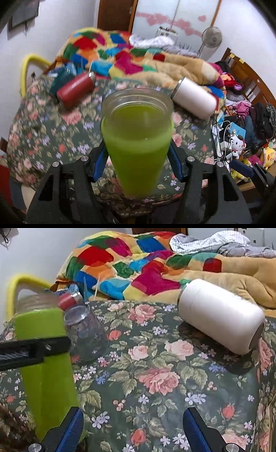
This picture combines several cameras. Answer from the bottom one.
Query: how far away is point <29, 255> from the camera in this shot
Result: ~1.267 m.
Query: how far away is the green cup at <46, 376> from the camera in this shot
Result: ~0.168 m.
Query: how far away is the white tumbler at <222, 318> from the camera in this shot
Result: ~0.249 m.
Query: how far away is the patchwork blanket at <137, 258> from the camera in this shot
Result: ~0.903 m.
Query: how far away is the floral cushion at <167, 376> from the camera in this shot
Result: ~0.273 m.
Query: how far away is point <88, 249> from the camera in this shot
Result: ~0.832 m.
